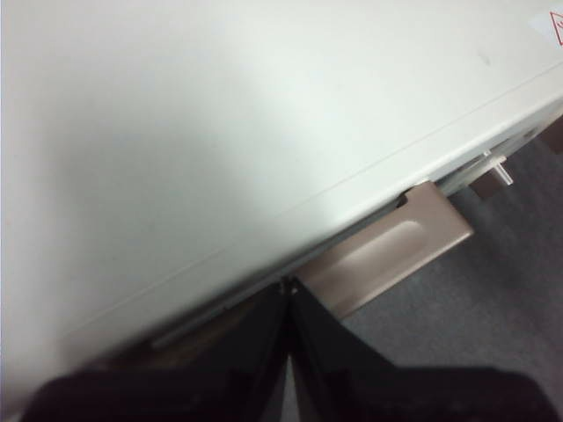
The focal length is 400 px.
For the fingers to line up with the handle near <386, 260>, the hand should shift 35 mm right.
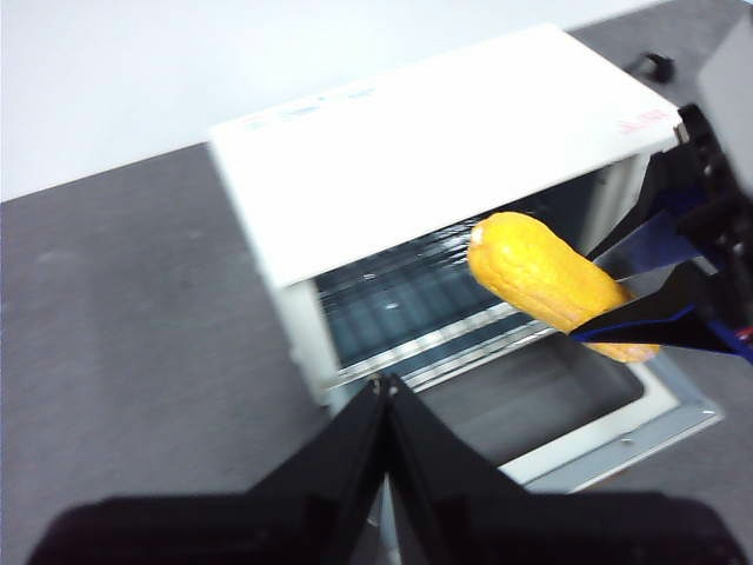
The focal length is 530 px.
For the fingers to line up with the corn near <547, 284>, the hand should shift 87 mm right.
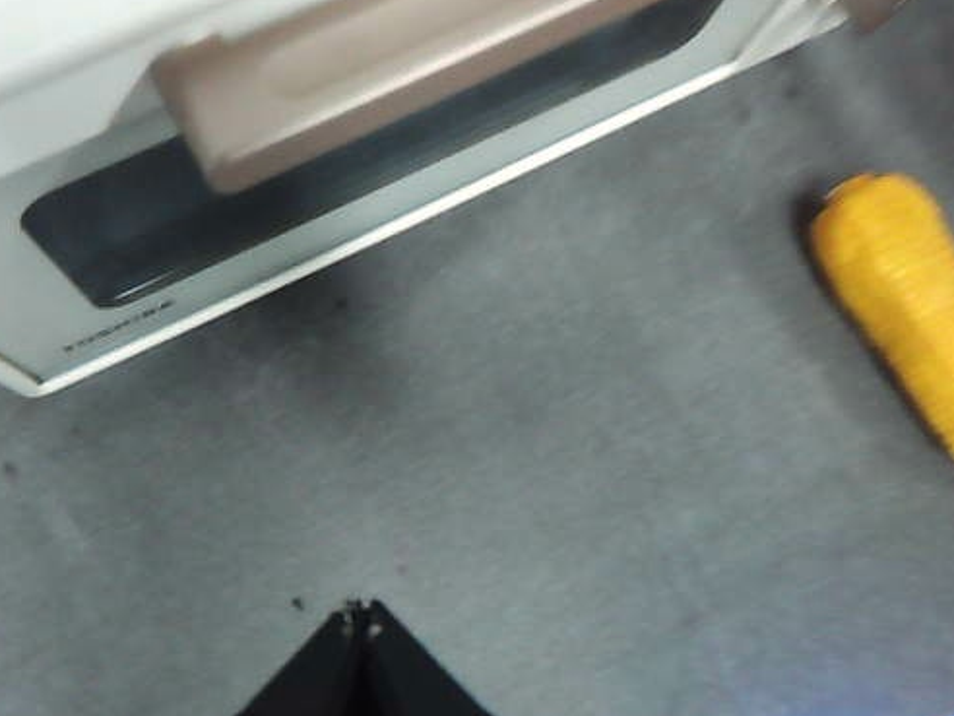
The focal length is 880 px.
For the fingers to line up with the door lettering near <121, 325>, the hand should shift 81 mm left.
